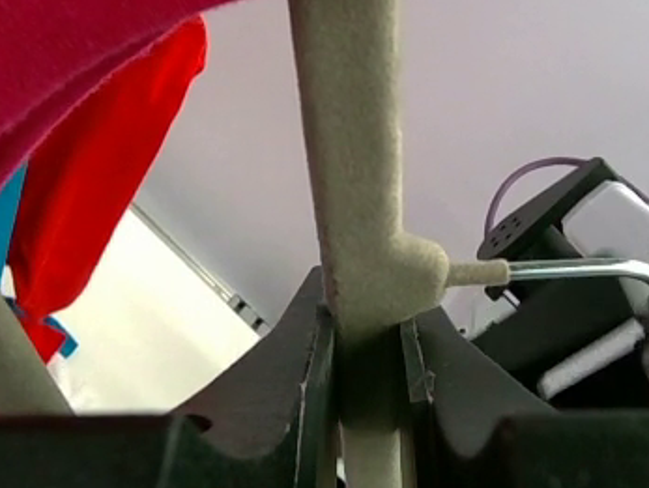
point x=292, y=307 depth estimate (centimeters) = 12.2
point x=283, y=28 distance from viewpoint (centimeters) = 81.1
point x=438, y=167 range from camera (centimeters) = 82.6
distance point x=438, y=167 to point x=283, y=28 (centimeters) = 23.5
